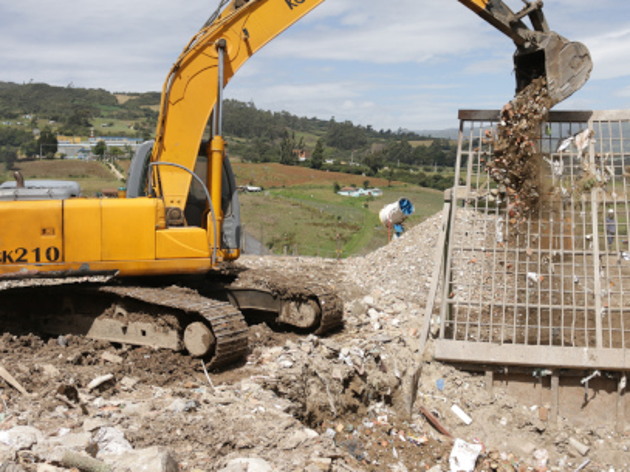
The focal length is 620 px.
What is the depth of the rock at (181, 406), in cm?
452.7
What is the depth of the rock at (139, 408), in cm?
444.5
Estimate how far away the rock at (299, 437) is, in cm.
427.7
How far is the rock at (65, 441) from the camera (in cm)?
370.7
